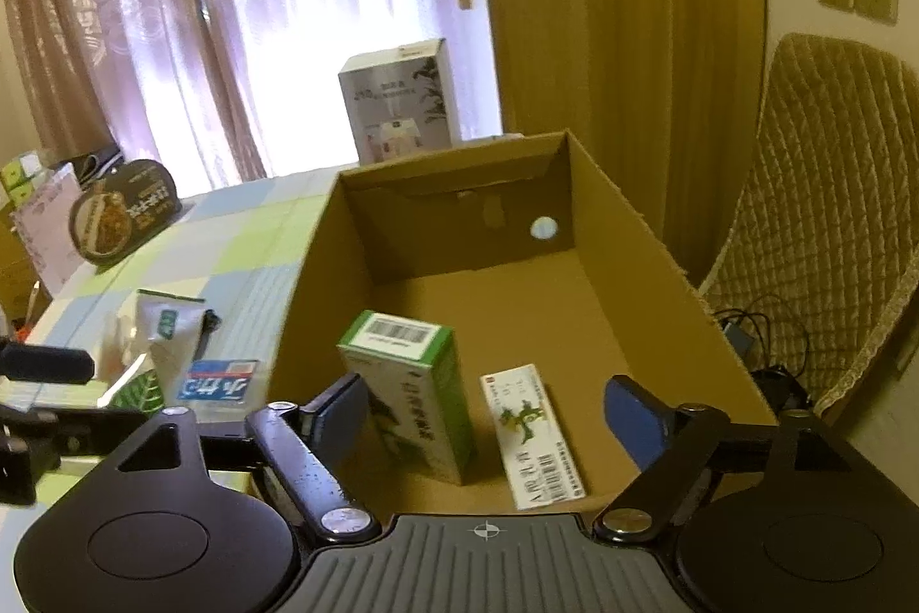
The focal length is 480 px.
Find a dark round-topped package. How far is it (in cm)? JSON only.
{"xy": [124, 215], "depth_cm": 61.7}
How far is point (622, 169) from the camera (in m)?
0.824
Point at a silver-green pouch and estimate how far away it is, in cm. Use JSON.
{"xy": [166, 329], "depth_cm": 39.3}
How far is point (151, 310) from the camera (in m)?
0.412
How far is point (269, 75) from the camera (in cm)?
139.3
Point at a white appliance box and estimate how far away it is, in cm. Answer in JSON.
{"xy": [397, 99], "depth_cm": 57.4}
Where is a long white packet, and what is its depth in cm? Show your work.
Pixel: (532, 439)
Edges: (500, 447), (561, 429)
Size in the image = sqrt((561 - 500)^2 + (447 - 429)^2) = 64 px
Actual size ≈ 3.9 cm
Distance = focal length * actual size / size in the image = 480 * 3.9 / 64 = 29.2 cm
